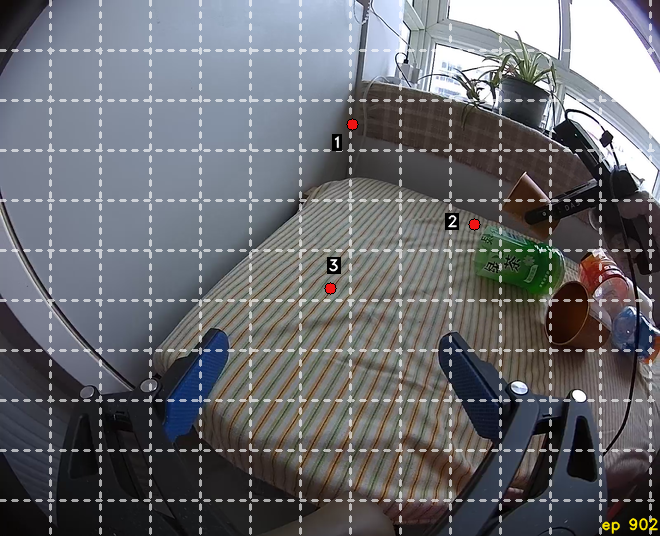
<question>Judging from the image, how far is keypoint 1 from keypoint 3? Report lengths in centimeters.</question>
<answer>Around 43.8 centimetres.</answer>
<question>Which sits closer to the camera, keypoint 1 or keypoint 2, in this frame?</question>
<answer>The nearer one is keypoint 2.</answer>
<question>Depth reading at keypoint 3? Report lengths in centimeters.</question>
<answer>Looks like 23.6 centimetres.</answer>
